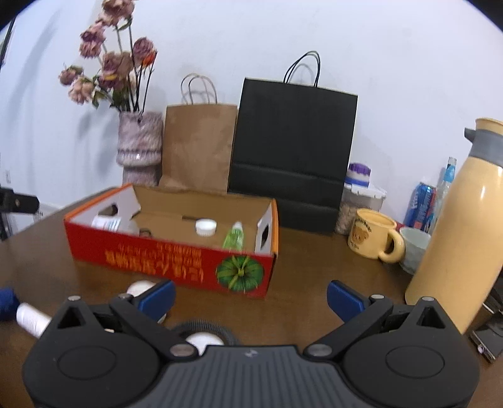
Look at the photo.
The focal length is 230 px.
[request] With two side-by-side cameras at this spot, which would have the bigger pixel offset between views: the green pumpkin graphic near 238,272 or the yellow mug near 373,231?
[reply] the green pumpkin graphic
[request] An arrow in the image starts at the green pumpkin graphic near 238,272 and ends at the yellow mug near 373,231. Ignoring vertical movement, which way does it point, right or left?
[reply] right
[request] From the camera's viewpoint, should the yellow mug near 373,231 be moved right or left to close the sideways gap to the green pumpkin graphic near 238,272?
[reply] left
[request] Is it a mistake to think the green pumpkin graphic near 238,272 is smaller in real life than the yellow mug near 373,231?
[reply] no
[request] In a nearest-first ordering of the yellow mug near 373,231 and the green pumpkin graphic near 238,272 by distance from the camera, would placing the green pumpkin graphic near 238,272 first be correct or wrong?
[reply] correct
